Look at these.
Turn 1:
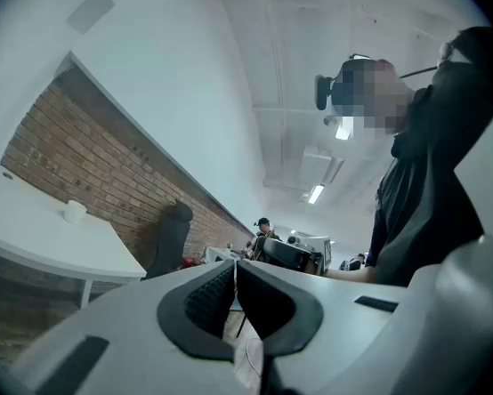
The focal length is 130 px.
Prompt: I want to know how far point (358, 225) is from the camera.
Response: 4.124 metres

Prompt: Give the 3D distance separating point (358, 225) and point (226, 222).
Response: 4.714 metres

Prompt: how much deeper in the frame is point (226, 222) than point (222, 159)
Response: 0.918 metres

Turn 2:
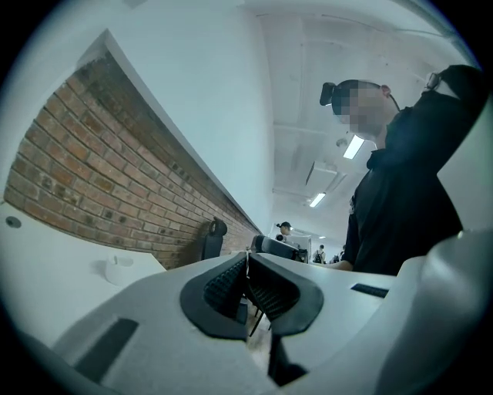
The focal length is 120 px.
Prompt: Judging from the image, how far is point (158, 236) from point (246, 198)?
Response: 1.181 metres

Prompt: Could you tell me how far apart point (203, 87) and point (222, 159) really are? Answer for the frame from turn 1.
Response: 0.874 metres

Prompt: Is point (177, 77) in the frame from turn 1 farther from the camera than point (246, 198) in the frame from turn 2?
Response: no

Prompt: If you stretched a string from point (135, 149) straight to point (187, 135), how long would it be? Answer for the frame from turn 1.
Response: 0.450 metres

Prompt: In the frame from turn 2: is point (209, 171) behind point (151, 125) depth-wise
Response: yes

